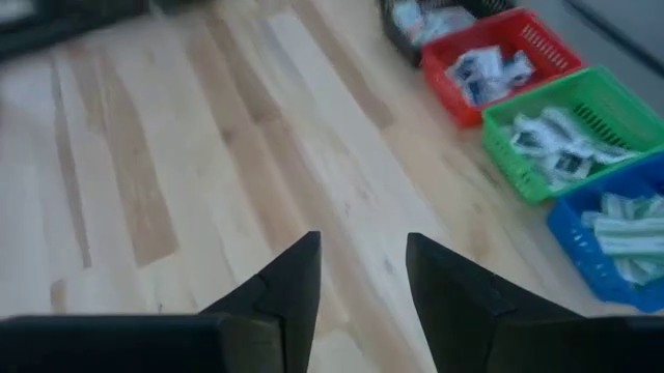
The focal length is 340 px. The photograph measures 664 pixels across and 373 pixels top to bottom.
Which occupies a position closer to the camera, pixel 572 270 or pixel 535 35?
pixel 572 270

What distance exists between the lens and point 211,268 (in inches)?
13.75

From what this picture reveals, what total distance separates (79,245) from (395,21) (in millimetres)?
460

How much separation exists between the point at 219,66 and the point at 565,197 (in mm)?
449

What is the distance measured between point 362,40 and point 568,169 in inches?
12.30

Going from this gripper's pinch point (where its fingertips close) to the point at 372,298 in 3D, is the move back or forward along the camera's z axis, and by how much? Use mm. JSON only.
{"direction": "forward", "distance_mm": 222}

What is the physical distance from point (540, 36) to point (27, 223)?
2.110 ft

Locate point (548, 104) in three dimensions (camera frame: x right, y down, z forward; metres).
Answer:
(0.248, -0.097, 0.389)

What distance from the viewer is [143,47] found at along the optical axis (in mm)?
497

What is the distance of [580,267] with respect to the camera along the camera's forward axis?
0.33 metres

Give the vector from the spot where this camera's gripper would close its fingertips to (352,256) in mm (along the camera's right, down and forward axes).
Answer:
(8, 53, 241)

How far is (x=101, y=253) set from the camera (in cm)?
36.0

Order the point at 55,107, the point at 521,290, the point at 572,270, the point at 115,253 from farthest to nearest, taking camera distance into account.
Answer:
the point at 55,107, the point at 115,253, the point at 572,270, the point at 521,290

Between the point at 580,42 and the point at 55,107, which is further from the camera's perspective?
the point at 580,42

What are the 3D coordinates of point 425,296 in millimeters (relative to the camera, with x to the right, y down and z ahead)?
(24, 29, 89)

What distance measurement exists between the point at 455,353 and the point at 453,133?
1.230 ft

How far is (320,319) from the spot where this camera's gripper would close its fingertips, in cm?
24.2

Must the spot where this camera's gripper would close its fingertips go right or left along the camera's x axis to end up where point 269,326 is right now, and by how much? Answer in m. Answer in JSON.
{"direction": "left", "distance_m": 0.021}

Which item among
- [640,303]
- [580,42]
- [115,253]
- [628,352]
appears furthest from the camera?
[580,42]

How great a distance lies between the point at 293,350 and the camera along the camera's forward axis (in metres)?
0.07

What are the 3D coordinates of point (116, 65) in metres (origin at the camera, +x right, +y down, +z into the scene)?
(-0.313, -0.175, 0.483)

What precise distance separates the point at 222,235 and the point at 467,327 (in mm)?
331

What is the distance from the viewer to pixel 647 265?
31.9cm

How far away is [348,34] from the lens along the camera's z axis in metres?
0.49

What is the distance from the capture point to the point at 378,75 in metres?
0.46

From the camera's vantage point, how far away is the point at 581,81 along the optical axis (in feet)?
1.25

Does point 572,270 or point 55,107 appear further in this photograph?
point 55,107
